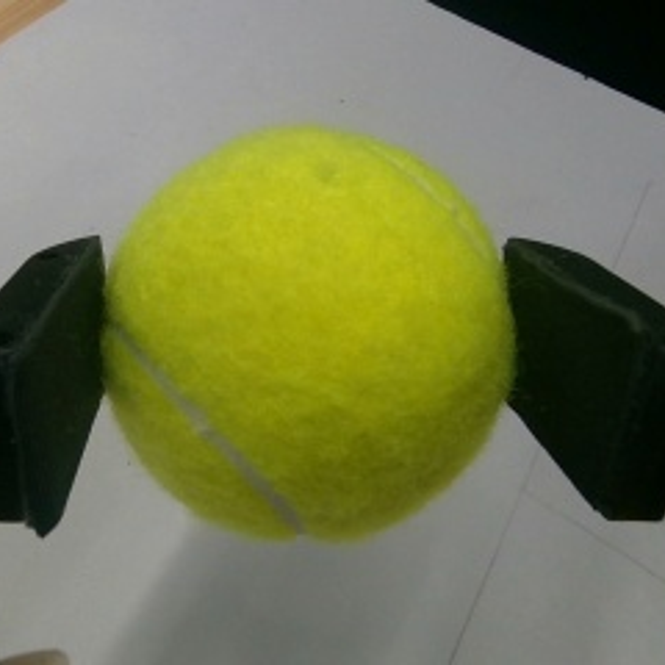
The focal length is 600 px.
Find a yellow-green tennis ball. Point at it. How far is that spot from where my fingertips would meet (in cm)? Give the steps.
Where the fingertips would meet: at (289, 306), depth ≈ 10.8 cm
Yellow-green tennis ball: at (308, 325), depth ≈ 6.5 cm
Ahead = object depth - fingertip depth = 6.5 - 10.8 = -4.3 cm
Right of the fingertips ≈ 0.0 cm
Down from the fingertips ≈ 0.4 cm
Distance = √(ahead² + right² + down²) = √((-4.3)² + 0.0² + 0.4²) = 4.3 cm
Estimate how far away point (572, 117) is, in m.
0.315
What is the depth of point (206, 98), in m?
0.294
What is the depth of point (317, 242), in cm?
6.6
